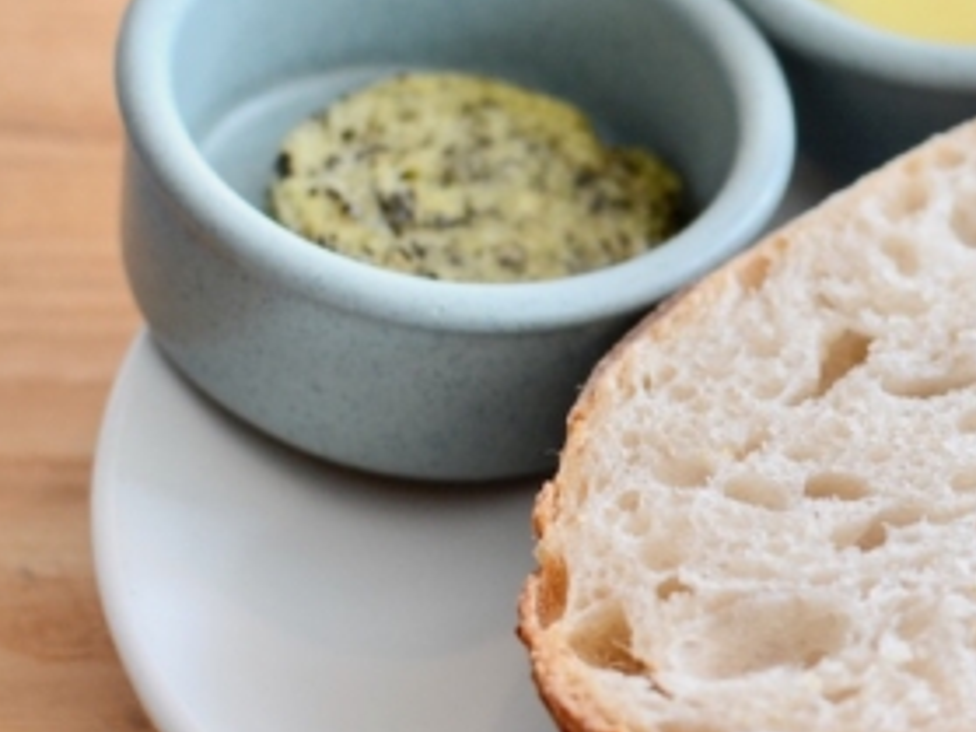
Need to know how long the herb butter @ (x=470, y=183) is before moving on.
Answer:
4.1cm
